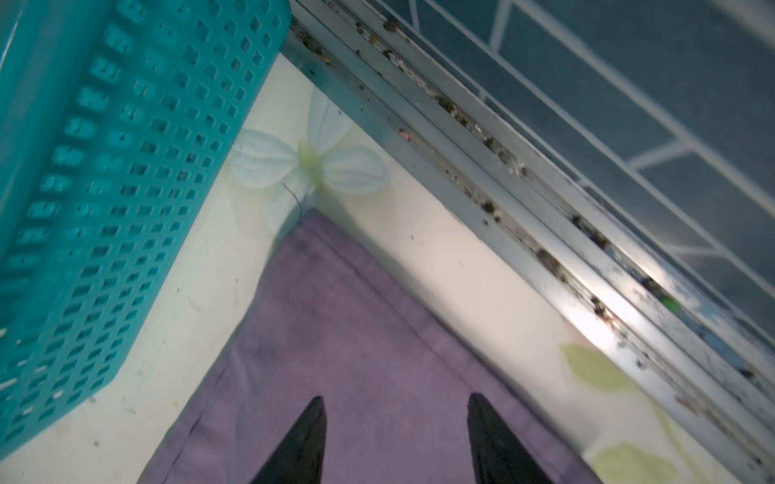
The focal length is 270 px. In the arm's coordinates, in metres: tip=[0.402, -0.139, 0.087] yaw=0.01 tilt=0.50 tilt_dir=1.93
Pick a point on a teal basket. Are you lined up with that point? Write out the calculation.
Teal basket: at (130, 83)
Going straight down, the gripper lands at: (413, 336)
Gap right in the picture ≈ -0.099 m
Gap up in the picture ≈ 0.109 m
Picture right, in the arm's axes = (cos(yaw), sin(yaw)) = (cos(0.01), sin(0.01)) = (1.000, 0.010)
Picture up, in the arm's axes = (-sin(yaw), cos(yaw)) = (-0.010, 1.000)
Move = gap right * picture right + gap up * picture up = -0.099 * (1.000, 0.010) + 0.109 * (-0.010, 1.000) = (-0.100, 0.108) m
Target = tip + move = (0.402, -0.139) + (-0.100, 0.108) = (0.302, -0.031) m
Length of the move = sqrt((-0.100)^2 + 0.108^2) = 0.147 m
Lined up (within 0.02 m)? 0.147 >= 0.02, so no
